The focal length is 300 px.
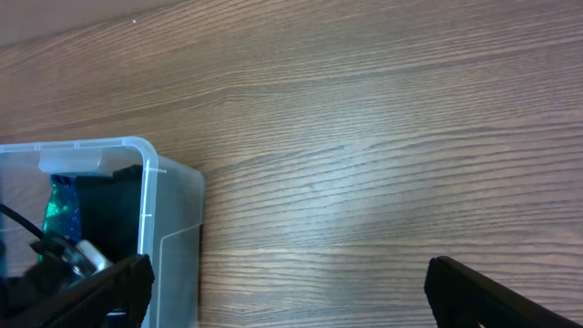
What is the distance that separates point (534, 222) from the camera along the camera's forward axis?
31.6cm

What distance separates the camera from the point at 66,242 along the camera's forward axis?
29.8 centimetres

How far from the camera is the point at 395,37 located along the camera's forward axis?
37.6 cm

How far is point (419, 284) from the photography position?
1.092ft

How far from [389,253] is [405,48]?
0.25m

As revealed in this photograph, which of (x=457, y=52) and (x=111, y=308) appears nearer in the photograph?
(x=111, y=308)

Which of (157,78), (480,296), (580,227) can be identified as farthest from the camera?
(157,78)

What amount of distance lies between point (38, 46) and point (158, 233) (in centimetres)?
47.1

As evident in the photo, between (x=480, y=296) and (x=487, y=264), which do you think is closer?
(x=480, y=296)

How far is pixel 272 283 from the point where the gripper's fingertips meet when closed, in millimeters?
299

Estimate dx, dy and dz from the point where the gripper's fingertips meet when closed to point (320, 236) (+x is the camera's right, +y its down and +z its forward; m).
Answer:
(0.039, 0.056, 0.269)

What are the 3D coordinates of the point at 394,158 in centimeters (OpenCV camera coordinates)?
(12.8, -0.6, 35.7)

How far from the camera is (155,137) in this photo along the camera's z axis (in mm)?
435

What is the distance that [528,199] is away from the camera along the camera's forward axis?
320mm

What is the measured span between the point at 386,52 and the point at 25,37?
607 millimetres

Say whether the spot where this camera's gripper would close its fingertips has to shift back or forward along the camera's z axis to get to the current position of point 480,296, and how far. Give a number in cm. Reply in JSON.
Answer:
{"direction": "back", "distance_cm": 2.6}

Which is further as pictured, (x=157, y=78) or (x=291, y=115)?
(x=157, y=78)

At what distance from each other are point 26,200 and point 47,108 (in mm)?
153

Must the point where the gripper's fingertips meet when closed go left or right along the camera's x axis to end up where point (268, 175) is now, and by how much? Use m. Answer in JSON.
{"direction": "left", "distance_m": 0.027}

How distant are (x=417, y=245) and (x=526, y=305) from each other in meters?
0.30

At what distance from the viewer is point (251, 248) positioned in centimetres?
38.1

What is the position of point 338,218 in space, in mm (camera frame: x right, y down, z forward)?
(61, 68, 362)

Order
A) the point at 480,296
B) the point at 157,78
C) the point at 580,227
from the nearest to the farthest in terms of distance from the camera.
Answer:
the point at 480,296 < the point at 580,227 < the point at 157,78

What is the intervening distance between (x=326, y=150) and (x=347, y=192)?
59mm

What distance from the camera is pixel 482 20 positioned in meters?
0.36

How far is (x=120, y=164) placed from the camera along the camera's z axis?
0.34m

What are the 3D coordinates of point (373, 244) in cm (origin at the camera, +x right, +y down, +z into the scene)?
(10.0, 9.7, 35.0)
